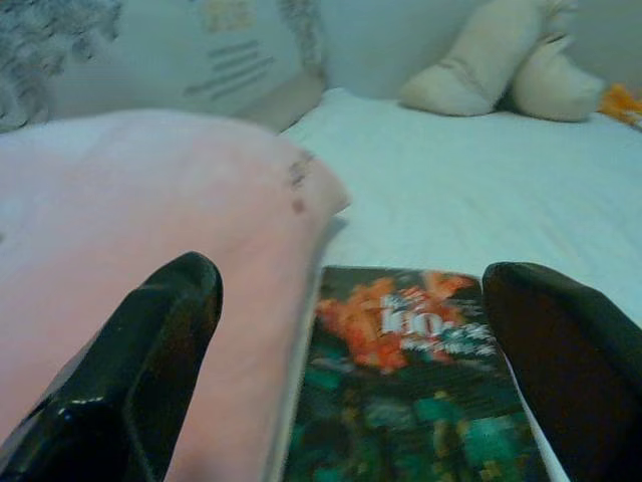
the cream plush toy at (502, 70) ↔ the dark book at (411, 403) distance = 100.2 cm
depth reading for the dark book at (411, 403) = 26.7 cm
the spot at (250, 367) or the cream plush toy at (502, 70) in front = the spot at (250, 367)
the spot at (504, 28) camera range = 98.1 cm
